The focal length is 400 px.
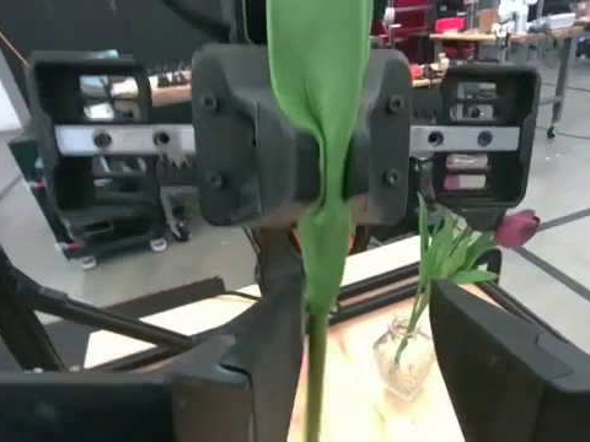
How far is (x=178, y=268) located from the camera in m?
2.516

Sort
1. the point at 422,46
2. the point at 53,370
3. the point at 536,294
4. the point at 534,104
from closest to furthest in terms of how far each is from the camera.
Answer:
1. the point at 534,104
2. the point at 53,370
3. the point at 536,294
4. the point at 422,46

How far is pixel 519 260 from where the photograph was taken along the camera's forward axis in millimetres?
2129

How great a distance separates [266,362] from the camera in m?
0.066

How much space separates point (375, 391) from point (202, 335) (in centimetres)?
30.9

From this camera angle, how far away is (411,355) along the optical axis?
527 millimetres

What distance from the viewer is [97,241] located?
8.937 ft

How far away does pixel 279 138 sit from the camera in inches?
3.72

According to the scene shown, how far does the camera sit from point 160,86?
2.564 m

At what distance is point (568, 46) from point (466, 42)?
0.904 m

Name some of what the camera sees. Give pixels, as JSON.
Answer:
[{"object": "stem", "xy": [312, 356]}]

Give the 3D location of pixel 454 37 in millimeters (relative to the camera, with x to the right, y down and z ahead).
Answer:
(1572, -1815, 3779)

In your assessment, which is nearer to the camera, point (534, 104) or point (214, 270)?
point (534, 104)

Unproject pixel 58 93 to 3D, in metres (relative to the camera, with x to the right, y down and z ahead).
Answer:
(-0.083, -0.045, 0.147)

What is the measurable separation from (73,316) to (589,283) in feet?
7.365

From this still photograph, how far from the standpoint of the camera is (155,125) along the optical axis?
0.148 m

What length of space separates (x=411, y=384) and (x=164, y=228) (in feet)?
8.080

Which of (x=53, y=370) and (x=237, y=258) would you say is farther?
(x=237, y=258)
